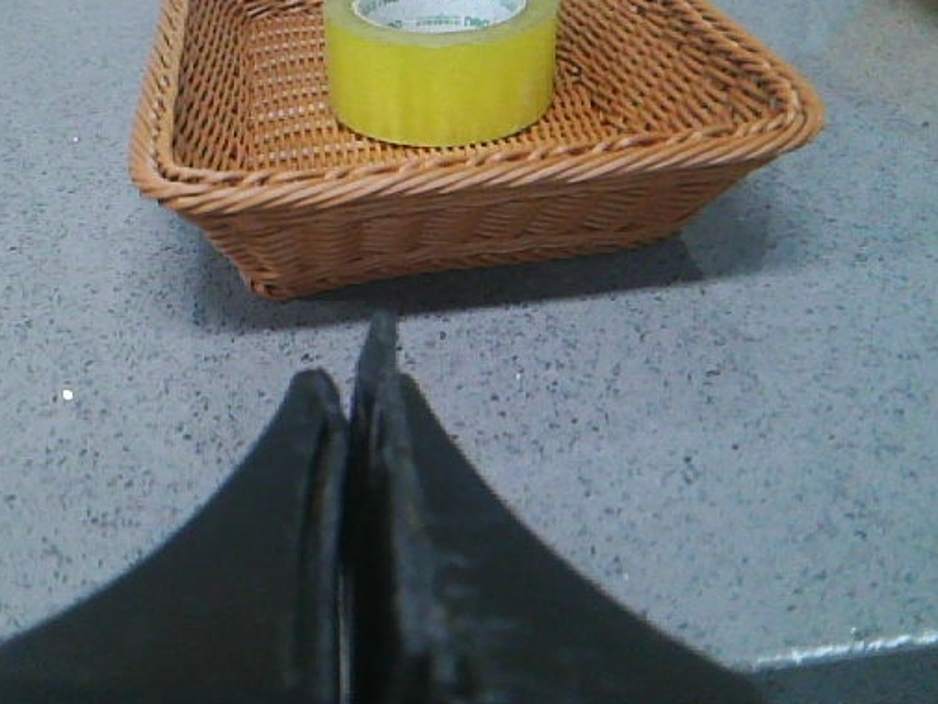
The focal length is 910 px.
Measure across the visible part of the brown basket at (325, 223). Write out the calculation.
True span ≈ 24.4 cm
Edge pixels: (135, 126), (744, 31)
Apparent span = sqrt((744 - 135)^2 + (126 - 31)^2) = 616 px
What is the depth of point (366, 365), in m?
0.114
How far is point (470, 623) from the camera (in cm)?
6.2
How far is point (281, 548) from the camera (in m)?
0.072
